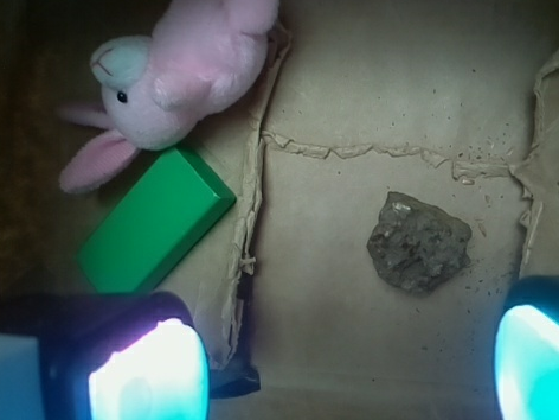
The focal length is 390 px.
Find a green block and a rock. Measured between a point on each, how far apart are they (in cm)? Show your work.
Green block: at (179, 197), depth ≈ 14.4 cm
Rock: at (407, 231), depth ≈ 14.5 cm
Difference across the image ≈ 8.6 cm
Depth difference = 14.5 - 14.4 = 0.1 cm
Distance = √(difference across the image² + depth difference²) = √(8.6² + 0.1²) = 8.6 cm
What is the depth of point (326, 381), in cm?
15.4
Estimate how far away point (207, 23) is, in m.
0.12
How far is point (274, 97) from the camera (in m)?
0.15
